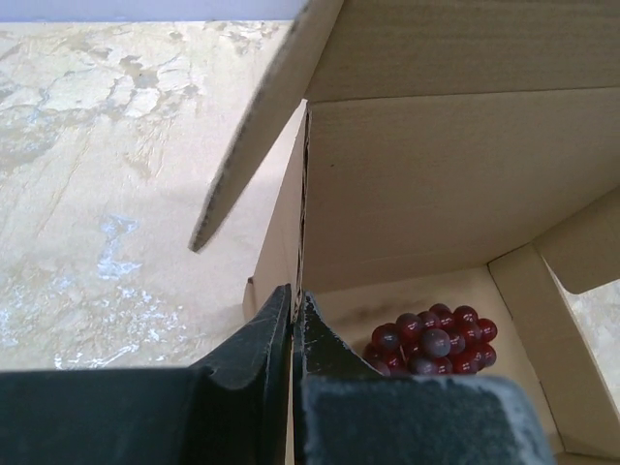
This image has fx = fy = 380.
Operator: Given 70cm, is pixel (590, 409) nearer the camera than that? True or false?
Robot: True
Operator: Find out if pixel (134, 405) is farther than 7cm from the camera
True or false?
Robot: False
Operator: What's the distance from my viewpoint to pixel (603, 251)?
Robot: Approx. 27.8cm
Operator: Which is the more distant of pixel (43, 176) and pixel (474, 139)?
Robot: Pixel (43, 176)
